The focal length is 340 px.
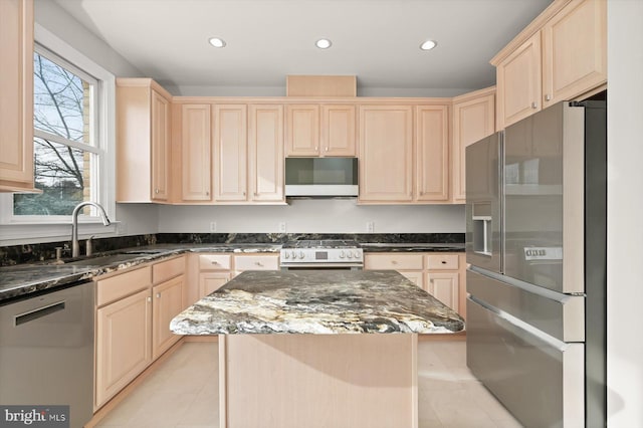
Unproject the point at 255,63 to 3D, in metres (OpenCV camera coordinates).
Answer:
(-0.64, -1.47, 3.32)

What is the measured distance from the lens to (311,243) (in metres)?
3.50

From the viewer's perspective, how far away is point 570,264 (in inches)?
61.7

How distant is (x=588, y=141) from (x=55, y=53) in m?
3.40

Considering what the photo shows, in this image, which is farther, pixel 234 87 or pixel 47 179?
pixel 234 87

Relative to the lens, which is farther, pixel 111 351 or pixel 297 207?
pixel 297 207

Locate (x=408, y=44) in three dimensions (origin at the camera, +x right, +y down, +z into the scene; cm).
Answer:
(76, -147, 296)

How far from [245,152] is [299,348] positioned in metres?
2.65

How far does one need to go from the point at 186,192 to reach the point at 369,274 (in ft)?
8.43

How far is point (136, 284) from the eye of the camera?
2.37m

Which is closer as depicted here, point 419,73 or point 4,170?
point 4,170

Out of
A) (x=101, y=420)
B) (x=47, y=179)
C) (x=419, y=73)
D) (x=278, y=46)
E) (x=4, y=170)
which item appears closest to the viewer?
(x=4, y=170)

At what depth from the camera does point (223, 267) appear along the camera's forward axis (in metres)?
3.31

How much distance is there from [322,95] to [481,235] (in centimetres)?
215

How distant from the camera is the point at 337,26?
8.77 ft

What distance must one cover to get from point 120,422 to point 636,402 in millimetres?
2634

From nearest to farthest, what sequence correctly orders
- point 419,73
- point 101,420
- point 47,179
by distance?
1. point 101,420
2. point 47,179
3. point 419,73

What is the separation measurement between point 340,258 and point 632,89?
7.66 feet

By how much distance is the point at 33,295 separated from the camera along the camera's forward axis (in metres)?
1.53

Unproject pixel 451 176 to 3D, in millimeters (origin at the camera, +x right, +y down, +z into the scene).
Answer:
(1373, -397, 3582)

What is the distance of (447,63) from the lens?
131 inches

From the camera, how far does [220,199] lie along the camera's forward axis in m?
3.61

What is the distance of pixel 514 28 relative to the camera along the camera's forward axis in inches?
107
